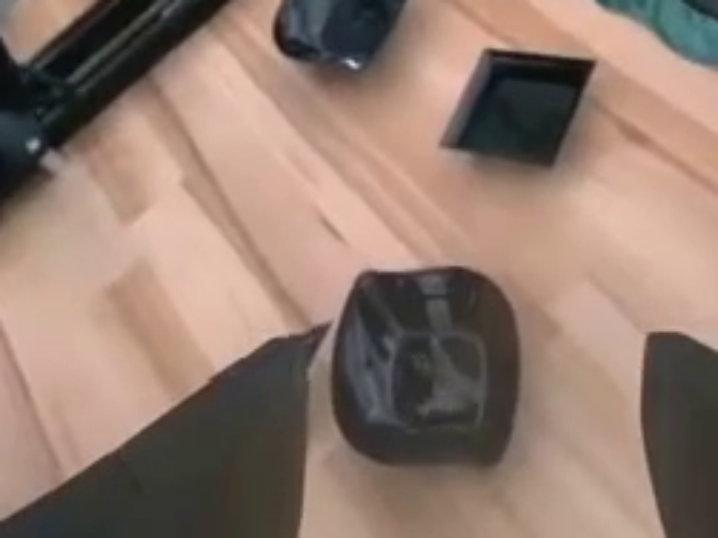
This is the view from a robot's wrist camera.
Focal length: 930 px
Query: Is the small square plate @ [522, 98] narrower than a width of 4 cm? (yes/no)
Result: no
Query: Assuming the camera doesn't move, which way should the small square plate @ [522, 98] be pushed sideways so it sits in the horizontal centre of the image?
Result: left
